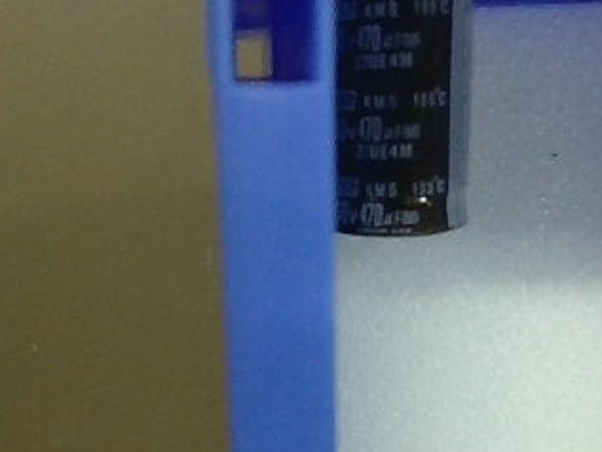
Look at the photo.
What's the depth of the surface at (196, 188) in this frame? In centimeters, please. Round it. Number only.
34
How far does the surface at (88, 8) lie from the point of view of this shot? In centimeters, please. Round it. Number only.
33
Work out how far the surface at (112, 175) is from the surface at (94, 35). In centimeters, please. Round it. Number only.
5
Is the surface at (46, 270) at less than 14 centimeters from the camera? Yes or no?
No
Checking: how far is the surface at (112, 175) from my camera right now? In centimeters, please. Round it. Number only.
34
